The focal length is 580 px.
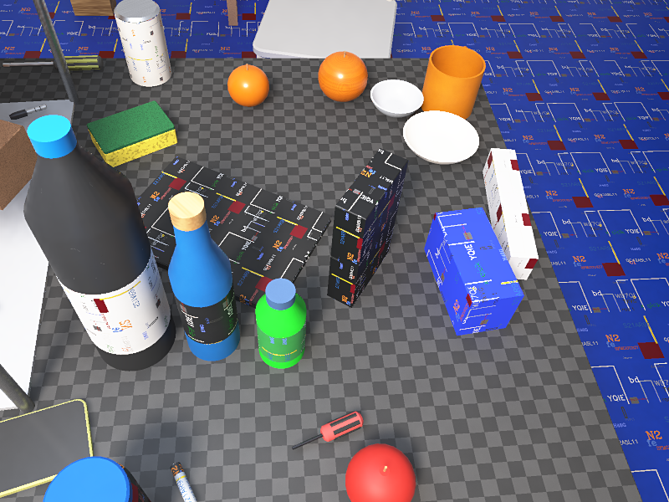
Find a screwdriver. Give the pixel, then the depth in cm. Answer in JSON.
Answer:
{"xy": [337, 428], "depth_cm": 60.6}

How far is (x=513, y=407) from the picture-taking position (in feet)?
2.134

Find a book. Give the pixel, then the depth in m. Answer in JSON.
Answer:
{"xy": [237, 224], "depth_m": 0.771}

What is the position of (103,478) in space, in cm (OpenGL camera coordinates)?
(-18.4, -18.1, -46.5)

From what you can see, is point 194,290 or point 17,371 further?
point 17,371

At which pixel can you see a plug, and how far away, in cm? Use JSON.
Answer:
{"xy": [25, 113], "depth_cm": 87.5}

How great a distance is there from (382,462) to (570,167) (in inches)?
78.66

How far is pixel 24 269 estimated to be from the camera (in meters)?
0.715

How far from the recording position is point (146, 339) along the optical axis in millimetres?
612

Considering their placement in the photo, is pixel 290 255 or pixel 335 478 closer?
pixel 335 478

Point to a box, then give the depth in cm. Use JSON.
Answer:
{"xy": [509, 211], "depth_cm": 76.5}

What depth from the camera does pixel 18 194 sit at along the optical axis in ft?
2.585

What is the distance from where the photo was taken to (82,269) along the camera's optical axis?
0.496 meters

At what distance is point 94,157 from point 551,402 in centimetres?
53.4

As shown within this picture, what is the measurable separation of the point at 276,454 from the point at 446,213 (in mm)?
344

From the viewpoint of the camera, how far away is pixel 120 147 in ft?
2.681

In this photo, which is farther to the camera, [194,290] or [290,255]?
[290,255]

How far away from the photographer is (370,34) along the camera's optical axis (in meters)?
1.922

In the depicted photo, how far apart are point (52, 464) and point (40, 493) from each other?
27 millimetres

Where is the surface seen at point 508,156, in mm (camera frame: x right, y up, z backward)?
(248, 135, -830)

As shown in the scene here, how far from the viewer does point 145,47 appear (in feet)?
2.913
